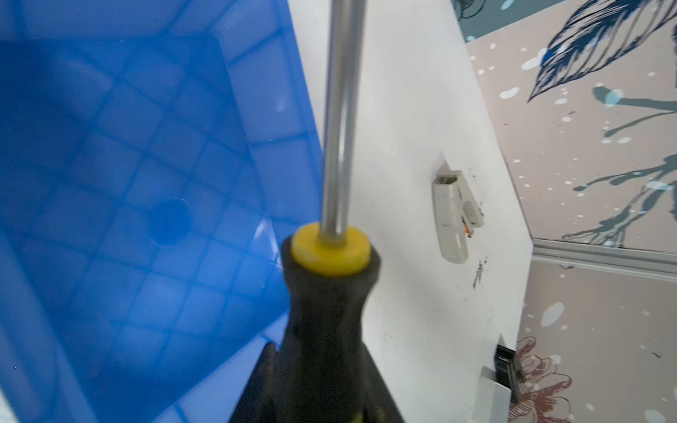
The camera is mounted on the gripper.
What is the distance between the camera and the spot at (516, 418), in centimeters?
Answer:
68.0 cm
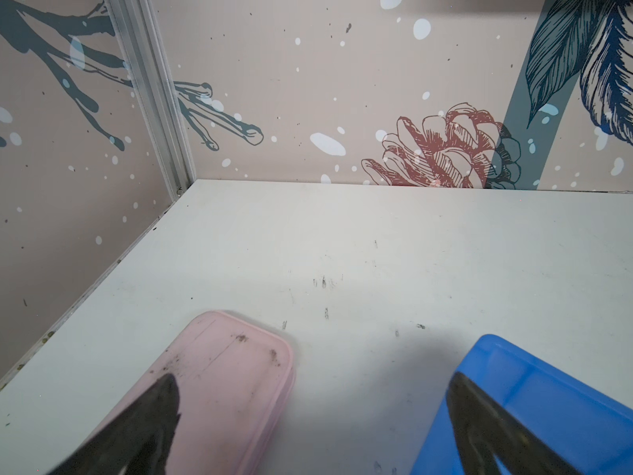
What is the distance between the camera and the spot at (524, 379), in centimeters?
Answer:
15.8 cm
